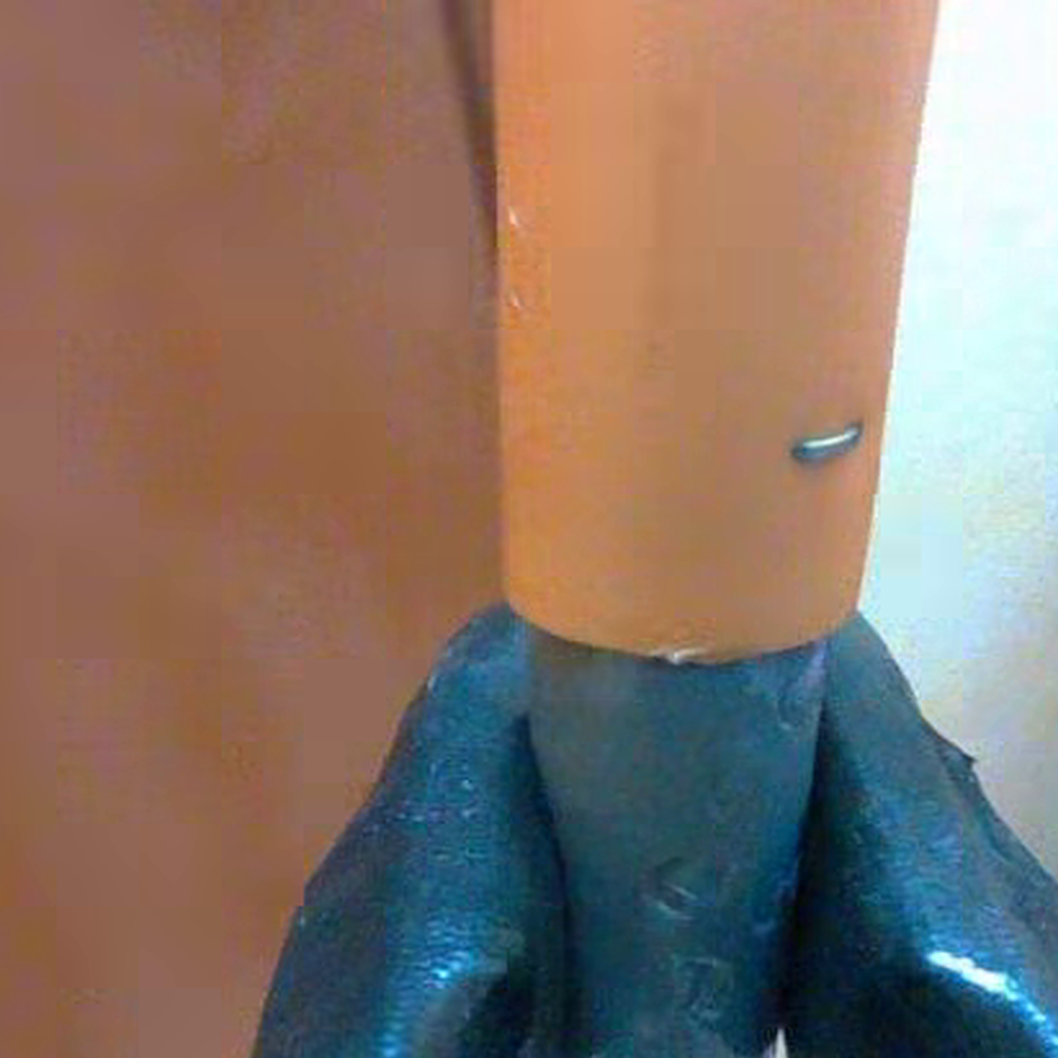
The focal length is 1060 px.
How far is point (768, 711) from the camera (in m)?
0.06
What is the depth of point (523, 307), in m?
0.06
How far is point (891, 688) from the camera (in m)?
0.07
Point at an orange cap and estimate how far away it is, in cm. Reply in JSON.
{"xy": [709, 307], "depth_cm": 5.5}
